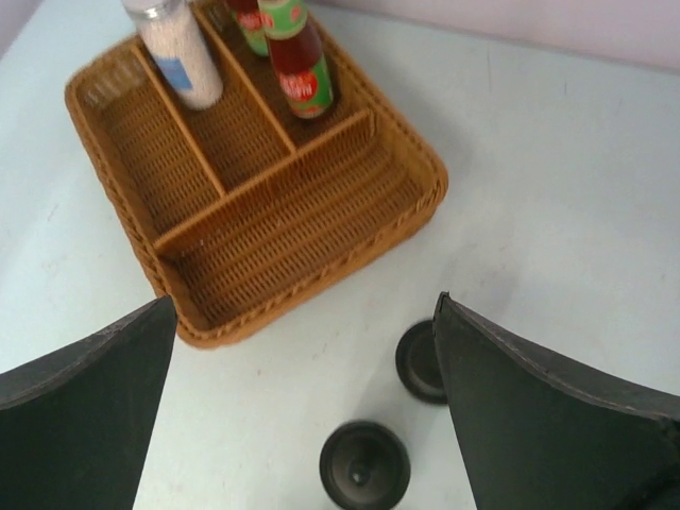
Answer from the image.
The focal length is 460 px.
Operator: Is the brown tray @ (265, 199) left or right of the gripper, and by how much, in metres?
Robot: 0.043 metres to the left
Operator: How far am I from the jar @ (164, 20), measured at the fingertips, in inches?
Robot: about 16.0 inches
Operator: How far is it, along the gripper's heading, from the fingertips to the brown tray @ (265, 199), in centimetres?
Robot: about 27.3 centimetres
